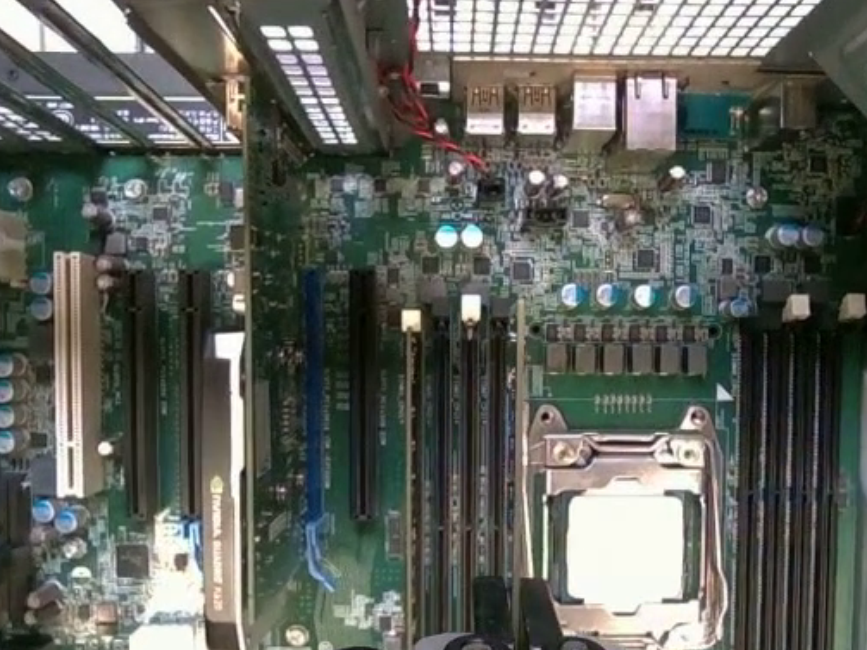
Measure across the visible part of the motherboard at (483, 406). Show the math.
Real size: about 31.9 cm
Edge pixels: (3, 457), (857, 367)
Apparent size = sqrt((857 - 3)^2 + (457 - 367)^2) = 859 px
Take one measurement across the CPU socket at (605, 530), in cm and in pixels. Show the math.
Real size: about 7.4 cm
Edge pixels: (524, 530), (721, 530)
Apparent size = 721 - 524 = 197 px
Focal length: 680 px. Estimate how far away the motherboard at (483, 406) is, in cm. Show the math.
Depth = focal length * real size / apparent size = 680 * 31.9 / 859 = 25.3 cm
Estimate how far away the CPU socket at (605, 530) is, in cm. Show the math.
Depth = focal length * real size / apparent size = 680 * 7.4 / 197 = 25.5 cm
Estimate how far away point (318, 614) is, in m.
0.254
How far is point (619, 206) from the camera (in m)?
0.249
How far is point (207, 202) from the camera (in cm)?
24.8
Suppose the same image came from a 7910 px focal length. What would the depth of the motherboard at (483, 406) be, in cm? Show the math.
Depth = focal length * real size / apparent size = 7910 * 31.9 / 859 = 293.7 cm
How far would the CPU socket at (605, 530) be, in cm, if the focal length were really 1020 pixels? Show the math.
Depth = focal length * real size / apparent size = 1020 * 7.4 / 197 = 38.3 cm
